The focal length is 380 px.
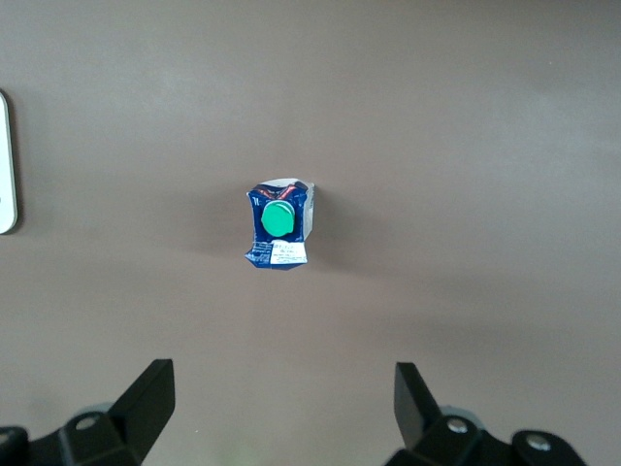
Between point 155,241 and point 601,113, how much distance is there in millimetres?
666

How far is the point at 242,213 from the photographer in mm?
559

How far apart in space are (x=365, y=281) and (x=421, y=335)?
12.6 cm

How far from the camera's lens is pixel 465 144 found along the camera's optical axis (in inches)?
20.81

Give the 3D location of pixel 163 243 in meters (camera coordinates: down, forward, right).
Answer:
(0.013, 0.573, -0.229)

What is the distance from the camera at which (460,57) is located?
507mm

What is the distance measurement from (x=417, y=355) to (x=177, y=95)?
1.750ft

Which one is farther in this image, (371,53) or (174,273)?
(174,273)

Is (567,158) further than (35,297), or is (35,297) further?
(35,297)

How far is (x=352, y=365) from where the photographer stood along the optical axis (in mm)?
601

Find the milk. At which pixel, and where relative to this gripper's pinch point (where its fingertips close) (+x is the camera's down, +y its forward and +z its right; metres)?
(278, 225), offset (-0.068, 0.198, -0.022)

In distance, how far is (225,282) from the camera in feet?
1.908

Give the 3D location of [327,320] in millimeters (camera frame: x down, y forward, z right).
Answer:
(135, 588, 23)

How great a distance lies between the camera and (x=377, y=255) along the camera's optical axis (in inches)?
22.21

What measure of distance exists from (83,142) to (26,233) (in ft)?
0.573

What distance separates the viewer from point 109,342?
1.997ft

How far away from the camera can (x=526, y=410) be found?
0.605m

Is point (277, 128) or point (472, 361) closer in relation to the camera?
point (277, 128)
